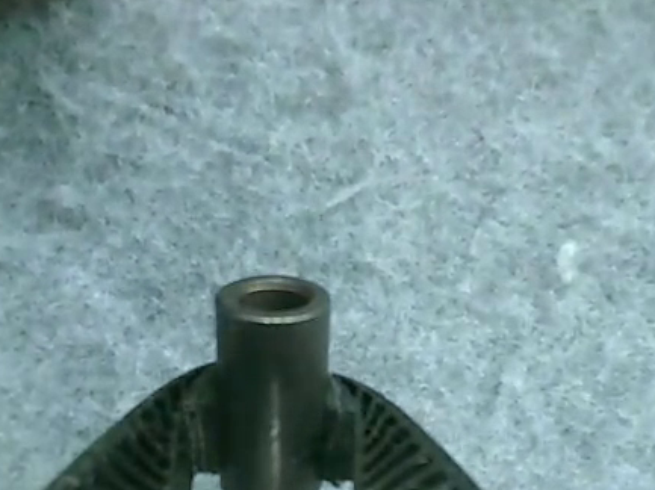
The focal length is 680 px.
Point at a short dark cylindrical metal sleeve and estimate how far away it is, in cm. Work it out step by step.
Pixel: (274, 381)
Endpoints: (217, 393), (329, 393)
Size in the image = 329 − 217 = 112 px
True size ≈ 1.8 cm
Distance from the camera = focal length × true size ÷ size in the image = 680 × 1.8 ÷ 112 = 10.9 cm
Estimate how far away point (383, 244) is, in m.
0.156
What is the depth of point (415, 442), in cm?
10.2
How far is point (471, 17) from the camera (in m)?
0.161
